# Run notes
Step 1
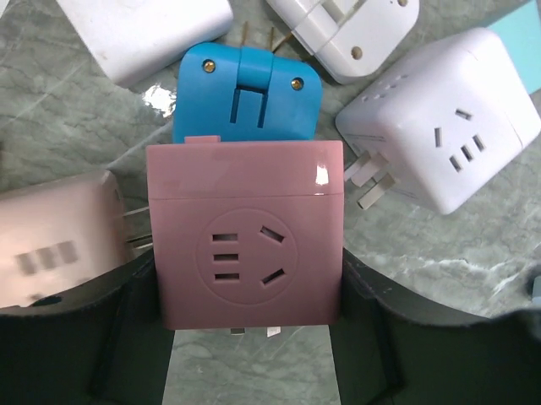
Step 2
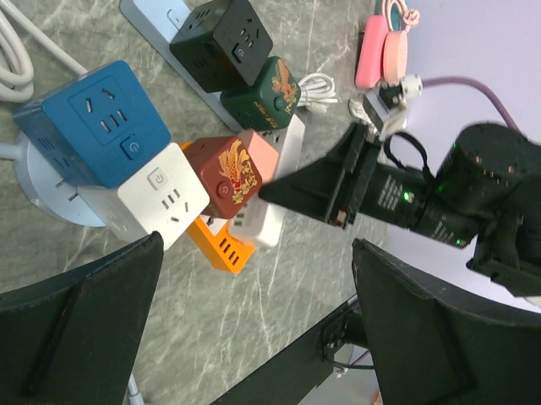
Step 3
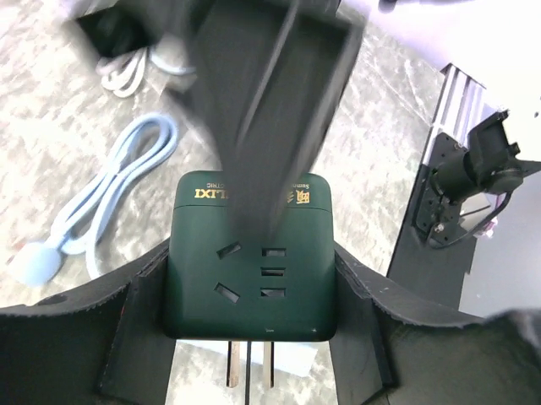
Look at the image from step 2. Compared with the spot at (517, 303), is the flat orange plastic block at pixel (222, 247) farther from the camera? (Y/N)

N

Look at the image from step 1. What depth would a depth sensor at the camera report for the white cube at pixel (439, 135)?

around 129 mm

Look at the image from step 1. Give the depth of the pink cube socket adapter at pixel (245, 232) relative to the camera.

around 102 mm

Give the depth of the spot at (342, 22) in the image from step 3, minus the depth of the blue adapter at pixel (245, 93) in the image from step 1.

-38 mm

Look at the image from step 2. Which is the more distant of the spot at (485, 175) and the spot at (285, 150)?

the spot at (285, 150)

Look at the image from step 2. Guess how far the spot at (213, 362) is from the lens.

around 407 mm

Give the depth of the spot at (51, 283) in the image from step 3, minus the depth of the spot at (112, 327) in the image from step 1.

231 mm

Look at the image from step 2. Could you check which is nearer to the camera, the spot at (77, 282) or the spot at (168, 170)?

the spot at (77, 282)

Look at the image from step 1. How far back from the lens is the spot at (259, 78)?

around 145 mm

